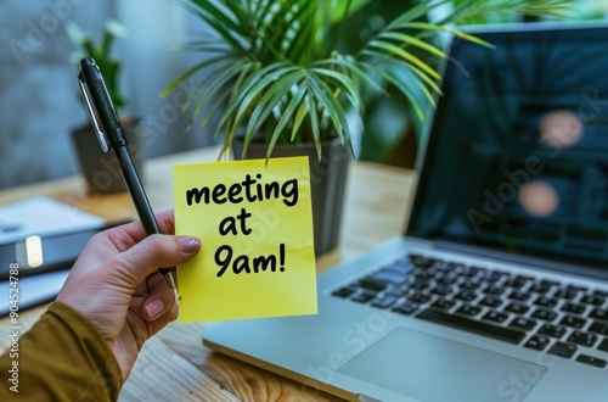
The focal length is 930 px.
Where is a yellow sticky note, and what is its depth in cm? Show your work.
Position in the image: (246, 239)
Endpoints: (242, 161), (251, 317)
Size in the image = √((251 - 242)² + (317 - 161)²) = 156 px
Actual size ≈ 8.8 cm
Distance from the camera = focal length · actual size / size in the image = 930 · 8.8 / 156 = 52.5 cm
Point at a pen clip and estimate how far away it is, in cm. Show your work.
Position in the image: (93, 113)
Endpoints: (78, 74), (106, 151)
Size in the image = √((106 - 78)² + (151 - 74)²) = 82 px
Actual size ≈ 4.6 cm
Distance from the camera = focal length · actual size / size in the image = 930 · 4.6 / 82 = 52.2 cm
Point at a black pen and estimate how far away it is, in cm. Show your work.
Position in the image: (117, 145)
Endpoints: (83, 60), (178, 299)
Size in the image = √((178 - 83)² + (299 - 60)²) = 257 px
Actual size ≈ 14.3 cm
Distance from the camera = focal length · actual size / size in the image = 930 · 14.3 / 257 = 51.7 cm
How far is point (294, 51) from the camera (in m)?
0.68
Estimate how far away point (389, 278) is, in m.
0.68
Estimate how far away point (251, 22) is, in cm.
66.0
